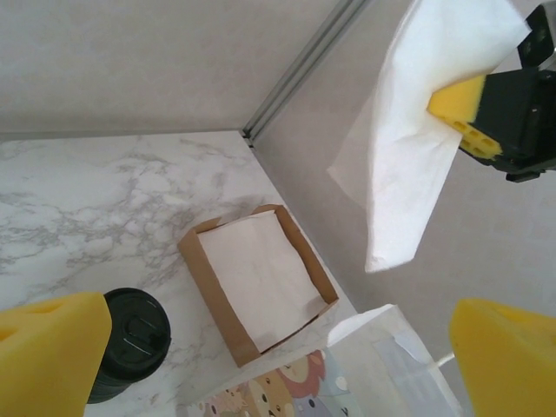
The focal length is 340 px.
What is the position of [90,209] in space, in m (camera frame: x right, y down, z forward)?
(-0.263, 0.004, 0.477)

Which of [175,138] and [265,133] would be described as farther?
[265,133]

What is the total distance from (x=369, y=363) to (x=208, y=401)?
16.8 centimetres

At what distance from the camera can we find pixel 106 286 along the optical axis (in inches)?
17.02

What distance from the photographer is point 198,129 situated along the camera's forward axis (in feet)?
2.40

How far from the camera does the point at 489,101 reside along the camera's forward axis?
0.771 feet

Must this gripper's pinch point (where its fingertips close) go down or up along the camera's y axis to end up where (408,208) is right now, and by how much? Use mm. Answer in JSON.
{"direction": "up", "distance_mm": 29}

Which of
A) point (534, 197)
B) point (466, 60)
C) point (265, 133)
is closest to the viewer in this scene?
point (466, 60)

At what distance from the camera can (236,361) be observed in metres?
0.47

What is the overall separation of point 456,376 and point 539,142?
593 millimetres

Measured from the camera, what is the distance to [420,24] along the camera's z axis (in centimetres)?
20.4

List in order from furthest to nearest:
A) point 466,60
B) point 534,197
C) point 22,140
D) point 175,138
point 175,138, point 534,197, point 22,140, point 466,60

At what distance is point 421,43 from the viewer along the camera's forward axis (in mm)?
212

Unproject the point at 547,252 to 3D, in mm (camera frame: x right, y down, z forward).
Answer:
(428, 72, 532)

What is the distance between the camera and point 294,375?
25.7 cm

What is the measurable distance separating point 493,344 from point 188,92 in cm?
63.0

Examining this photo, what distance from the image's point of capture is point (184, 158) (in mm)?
643

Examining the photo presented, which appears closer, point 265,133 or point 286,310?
point 286,310

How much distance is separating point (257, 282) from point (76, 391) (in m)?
0.47

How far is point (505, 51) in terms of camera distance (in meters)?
0.24

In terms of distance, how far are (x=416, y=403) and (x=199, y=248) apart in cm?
32.1

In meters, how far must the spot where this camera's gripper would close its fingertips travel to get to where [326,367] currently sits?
0.17

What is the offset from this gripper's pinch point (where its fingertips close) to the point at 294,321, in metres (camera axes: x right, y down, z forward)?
(0.027, 0.157, 0.458)

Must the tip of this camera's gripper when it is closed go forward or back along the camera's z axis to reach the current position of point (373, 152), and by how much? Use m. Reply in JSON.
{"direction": "forward", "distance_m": 0.124}

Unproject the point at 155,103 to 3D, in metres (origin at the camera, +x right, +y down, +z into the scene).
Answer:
(-0.214, -0.183, 0.601)

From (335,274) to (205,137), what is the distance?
0.43 meters

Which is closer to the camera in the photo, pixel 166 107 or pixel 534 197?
pixel 534 197
